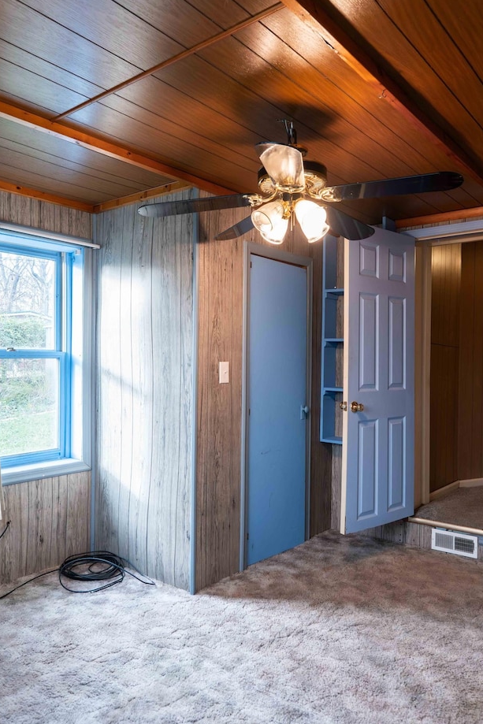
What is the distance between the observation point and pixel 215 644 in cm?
246

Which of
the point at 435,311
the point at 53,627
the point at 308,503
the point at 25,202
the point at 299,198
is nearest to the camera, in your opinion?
the point at 299,198

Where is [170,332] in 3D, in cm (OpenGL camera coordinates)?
(-41, 18, -313)

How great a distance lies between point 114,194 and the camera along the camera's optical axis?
131 inches

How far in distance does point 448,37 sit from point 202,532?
2.57m

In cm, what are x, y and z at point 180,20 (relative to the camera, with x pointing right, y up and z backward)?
(-19, 104, -163)

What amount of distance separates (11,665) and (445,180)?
2.57 meters

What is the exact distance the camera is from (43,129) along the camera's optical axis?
7.70 ft

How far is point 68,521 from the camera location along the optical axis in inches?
136

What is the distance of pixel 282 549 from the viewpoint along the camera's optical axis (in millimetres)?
3641

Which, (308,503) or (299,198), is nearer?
(299,198)

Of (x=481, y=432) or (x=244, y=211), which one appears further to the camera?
(x=481, y=432)

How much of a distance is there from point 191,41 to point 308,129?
799mm

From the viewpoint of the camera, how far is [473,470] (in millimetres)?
5190

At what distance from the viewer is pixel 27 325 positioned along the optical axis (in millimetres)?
3384

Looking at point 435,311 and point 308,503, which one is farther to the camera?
point 435,311

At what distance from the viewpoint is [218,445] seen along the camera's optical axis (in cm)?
316

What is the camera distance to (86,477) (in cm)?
356

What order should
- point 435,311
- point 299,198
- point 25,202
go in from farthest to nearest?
point 435,311 → point 25,202 → point 299,198

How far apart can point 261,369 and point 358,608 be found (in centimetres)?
149

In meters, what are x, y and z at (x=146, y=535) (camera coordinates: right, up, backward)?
(-0.57, -1.05, -3.25)

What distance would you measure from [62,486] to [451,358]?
3513mm

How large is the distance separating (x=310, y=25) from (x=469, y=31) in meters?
0.52
